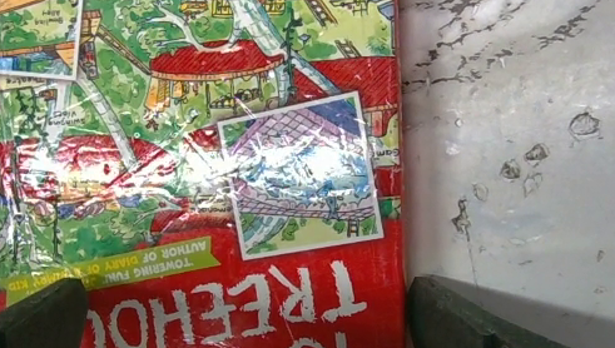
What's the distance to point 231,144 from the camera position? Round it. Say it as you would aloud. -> fifteen centimetres
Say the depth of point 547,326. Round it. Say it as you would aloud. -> thirteen centimetres
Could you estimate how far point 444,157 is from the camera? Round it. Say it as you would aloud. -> fifteen centimetres
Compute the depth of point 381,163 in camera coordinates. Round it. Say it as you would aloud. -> fourteen centimetres
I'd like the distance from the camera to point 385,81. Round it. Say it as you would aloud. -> fourteen centimetres
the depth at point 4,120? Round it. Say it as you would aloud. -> fifteen centimetres
